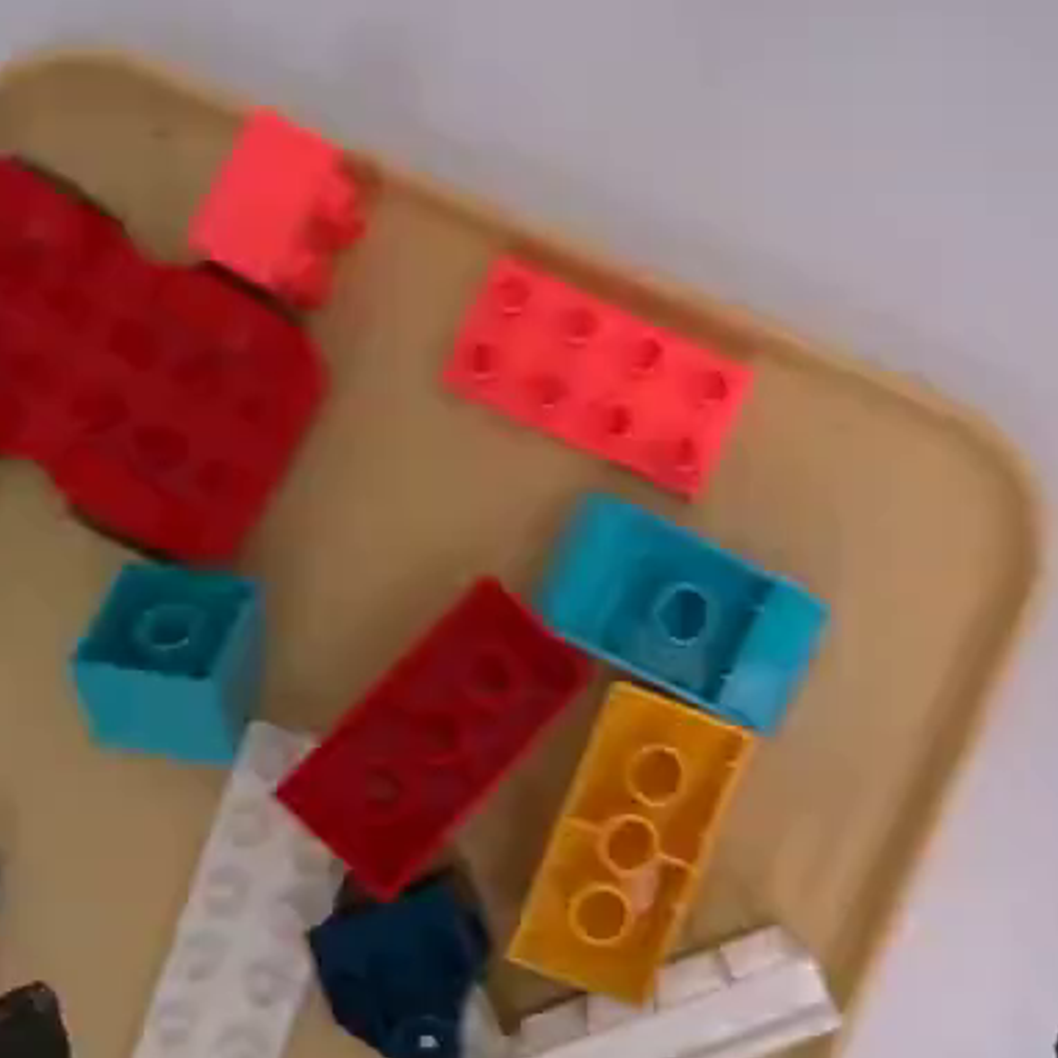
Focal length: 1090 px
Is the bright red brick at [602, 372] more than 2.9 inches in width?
no
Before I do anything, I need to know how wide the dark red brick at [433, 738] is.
roughly 1.3 inches
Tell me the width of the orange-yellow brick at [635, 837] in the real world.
roughly 1.3 inches
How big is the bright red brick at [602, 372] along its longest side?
roughly 2.6 inches
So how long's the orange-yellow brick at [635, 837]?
roughly 2.5 inches
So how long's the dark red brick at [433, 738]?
roughly 2.5 inches
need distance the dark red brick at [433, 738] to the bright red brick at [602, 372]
roughly 3.6 inches
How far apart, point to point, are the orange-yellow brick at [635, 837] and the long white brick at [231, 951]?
roughly 3.8 inches
